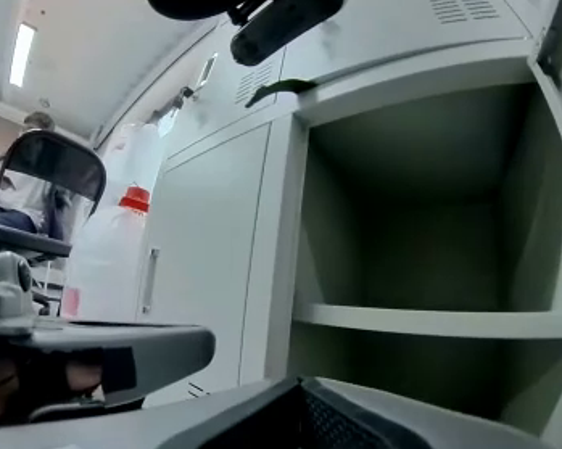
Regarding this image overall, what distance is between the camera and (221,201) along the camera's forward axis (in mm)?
300

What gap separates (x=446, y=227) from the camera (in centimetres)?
46.2

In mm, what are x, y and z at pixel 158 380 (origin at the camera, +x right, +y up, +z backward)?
(-60, -72, -95)

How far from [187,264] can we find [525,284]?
465 millimetres

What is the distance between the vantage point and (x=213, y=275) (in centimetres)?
27.0

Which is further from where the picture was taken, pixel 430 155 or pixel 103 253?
pixel 103 253

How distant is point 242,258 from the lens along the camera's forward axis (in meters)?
0.249

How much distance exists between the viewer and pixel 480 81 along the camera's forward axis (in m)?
0.167

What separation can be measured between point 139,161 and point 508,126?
171.1cm

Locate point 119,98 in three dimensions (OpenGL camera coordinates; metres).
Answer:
(-1.997, 1.596, -2.661)

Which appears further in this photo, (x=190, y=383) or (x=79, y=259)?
(x=79, y=259)

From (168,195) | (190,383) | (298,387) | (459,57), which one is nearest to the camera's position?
(298,387)

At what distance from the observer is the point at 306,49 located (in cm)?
29.1

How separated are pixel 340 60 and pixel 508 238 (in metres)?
0.389

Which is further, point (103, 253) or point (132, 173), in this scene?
point (132, 173)

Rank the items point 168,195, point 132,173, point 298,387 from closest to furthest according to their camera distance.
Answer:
point 298,387 < point 168,195 < point 132,173

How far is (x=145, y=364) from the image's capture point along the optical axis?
92mm

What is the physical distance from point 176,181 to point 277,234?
25.4 centimetres

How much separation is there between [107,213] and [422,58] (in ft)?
2.035

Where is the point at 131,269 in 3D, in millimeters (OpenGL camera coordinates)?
(-305, -84, -453)

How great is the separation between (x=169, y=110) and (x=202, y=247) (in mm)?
2826

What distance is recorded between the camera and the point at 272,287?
215mm

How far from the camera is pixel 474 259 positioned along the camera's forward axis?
40.8 cm
